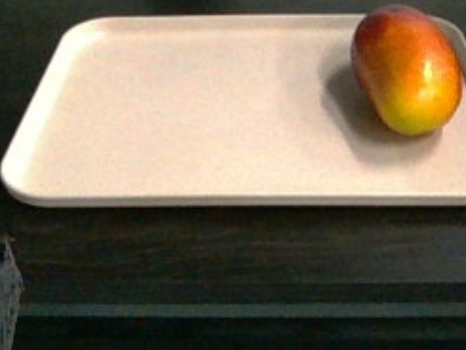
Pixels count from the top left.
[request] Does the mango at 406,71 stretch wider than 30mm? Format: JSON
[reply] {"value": true}
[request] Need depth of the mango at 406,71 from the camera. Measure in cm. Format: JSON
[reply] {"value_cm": 45.7}
